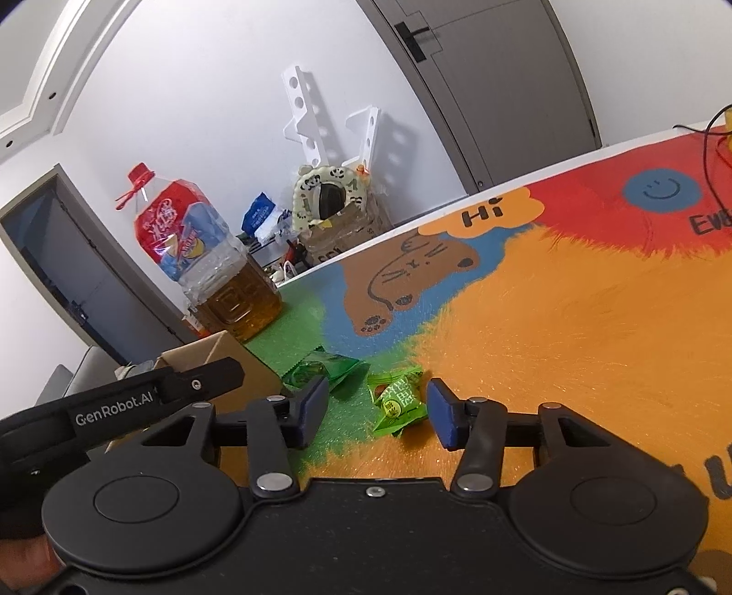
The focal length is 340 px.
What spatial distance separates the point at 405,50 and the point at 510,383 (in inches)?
65.69

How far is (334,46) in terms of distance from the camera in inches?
52.14

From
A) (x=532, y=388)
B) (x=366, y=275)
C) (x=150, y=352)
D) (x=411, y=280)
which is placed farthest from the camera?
(x=150, y=352)

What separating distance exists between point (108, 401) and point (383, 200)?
1.743 m

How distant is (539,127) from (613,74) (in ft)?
1.881

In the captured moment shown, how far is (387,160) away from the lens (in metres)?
1.715

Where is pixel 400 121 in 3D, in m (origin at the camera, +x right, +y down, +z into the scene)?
(0.126, -0.916, 1.567)

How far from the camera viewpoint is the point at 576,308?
222 millimetres

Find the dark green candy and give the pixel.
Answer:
[320, 371]

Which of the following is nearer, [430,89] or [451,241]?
[451,241]

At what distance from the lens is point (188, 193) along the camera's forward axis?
14.45 inches

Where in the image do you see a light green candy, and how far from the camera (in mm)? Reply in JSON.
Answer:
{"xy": [398, 403], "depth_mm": 219}

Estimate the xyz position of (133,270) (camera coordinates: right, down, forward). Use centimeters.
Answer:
(-190.4, -25.2, 219.6)

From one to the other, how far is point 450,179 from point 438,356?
1.685m

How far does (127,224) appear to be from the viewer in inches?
84.22

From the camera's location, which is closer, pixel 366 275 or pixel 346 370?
pixel 346 370

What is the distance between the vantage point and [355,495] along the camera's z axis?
0.055 m

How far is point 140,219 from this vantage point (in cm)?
35.1

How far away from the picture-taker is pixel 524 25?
1.113m

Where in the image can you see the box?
(249,376)
